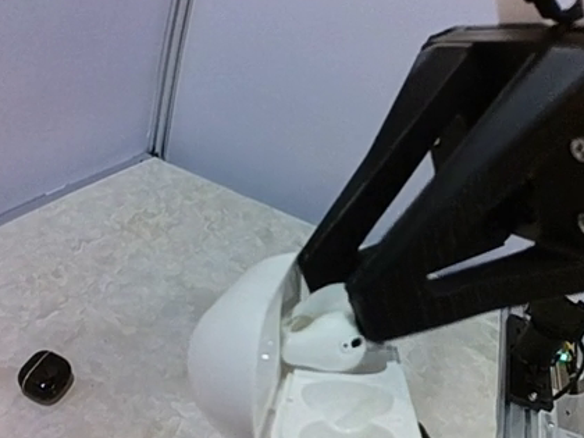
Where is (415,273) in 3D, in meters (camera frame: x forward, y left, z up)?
(0.090, -0.024, -0.011)

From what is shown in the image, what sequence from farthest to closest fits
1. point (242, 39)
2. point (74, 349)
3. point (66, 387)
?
point (242, 39), point (74, 349), point (66, 387)

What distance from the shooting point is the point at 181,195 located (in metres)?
0.806

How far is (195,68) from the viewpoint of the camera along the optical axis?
0.884 m

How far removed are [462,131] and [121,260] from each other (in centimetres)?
56.3

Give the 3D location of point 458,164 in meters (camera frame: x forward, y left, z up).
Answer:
(0.091, -0.033, 0.011)

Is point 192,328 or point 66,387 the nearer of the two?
point 66,387

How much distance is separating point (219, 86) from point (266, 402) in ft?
2.817

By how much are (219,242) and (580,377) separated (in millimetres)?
584

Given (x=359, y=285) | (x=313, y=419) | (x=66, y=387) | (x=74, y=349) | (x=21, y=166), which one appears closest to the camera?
(x=313, y=419)

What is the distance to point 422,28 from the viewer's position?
2.267ft

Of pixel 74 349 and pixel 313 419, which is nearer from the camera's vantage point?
pixel 313 419

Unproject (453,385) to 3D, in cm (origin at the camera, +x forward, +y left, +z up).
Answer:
(53.8, -19.7, -20.9)

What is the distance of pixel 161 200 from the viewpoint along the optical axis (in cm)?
77.3

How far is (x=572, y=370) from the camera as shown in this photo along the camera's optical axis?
0.579 m

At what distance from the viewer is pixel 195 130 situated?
92.9cm

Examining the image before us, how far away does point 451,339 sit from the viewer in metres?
0.618

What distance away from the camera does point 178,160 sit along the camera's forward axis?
97.1cm

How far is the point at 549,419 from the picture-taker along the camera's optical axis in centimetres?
50.5

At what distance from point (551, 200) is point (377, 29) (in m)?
0.692

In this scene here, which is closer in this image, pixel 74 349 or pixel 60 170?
pixel 74 349

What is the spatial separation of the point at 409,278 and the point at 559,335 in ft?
1.871

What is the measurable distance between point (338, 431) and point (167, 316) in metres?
0.506
